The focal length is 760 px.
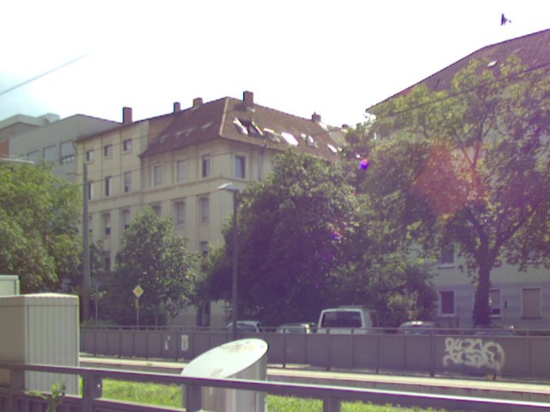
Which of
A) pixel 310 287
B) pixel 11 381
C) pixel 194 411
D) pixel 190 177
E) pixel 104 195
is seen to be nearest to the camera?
pixel 11 381

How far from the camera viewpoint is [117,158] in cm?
7001

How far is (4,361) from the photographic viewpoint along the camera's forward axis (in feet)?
13.1

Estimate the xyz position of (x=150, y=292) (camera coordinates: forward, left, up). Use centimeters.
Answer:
(3548, 579, -393)

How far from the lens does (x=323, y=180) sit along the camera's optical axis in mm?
35057

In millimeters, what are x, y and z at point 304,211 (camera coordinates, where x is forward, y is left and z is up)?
(34459, -1338, -263)

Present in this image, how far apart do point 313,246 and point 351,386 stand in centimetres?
1976

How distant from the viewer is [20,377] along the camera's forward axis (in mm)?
3802

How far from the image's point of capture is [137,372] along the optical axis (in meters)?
3.06

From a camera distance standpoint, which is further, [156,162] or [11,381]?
[156,162]

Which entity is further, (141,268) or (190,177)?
(190,177)

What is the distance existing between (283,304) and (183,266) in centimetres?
552

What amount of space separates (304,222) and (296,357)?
1510 cm

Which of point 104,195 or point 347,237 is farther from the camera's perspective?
point 104,195

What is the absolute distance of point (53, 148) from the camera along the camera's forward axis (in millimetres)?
78514

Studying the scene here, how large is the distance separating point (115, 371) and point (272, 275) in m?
32.2

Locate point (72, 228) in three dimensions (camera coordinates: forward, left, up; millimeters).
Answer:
(61049, 15976, -1782)

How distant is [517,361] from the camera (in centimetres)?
1401

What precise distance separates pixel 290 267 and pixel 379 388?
20.2m

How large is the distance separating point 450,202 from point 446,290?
1864 centimetres

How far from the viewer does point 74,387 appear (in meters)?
3.98

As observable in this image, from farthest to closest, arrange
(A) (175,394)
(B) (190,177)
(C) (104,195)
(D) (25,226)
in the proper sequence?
(C) (104,195) > (B) (190,177) > (D) (25,226) > (A) (175,394)

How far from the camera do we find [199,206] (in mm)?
61941
